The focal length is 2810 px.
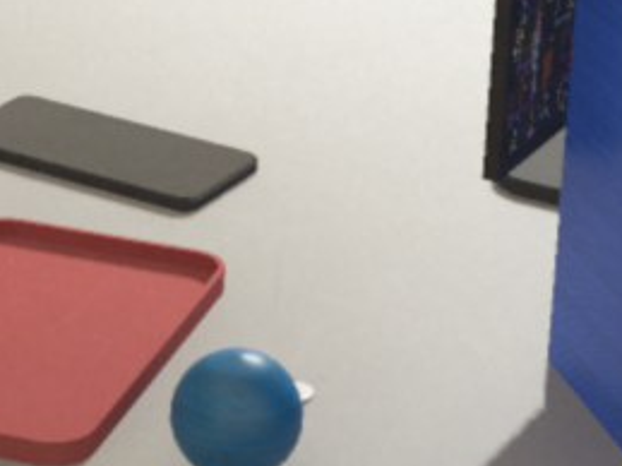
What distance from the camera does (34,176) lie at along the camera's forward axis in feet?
4.872

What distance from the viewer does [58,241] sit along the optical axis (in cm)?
140.1

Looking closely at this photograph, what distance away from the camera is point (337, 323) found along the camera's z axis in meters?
1.343

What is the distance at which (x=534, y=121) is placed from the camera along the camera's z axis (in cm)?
129.2

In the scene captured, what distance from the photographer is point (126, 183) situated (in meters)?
1.462

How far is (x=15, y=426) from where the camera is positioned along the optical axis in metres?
1.230

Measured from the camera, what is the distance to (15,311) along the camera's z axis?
1.332 meters
